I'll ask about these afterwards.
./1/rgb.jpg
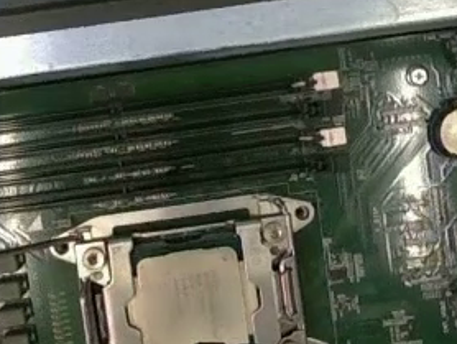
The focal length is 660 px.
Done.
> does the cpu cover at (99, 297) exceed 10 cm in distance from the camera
Yep
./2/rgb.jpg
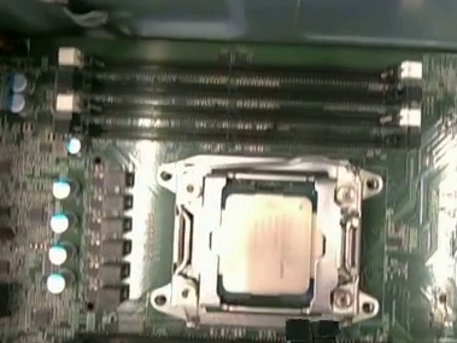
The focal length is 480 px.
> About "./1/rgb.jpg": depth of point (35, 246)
About 24.8 cm
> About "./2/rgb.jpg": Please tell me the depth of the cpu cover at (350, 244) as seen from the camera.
About 20.9 cm
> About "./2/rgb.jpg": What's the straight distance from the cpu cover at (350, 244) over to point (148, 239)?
About 9.1 cm
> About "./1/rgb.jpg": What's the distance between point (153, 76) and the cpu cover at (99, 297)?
About 8.7 cm
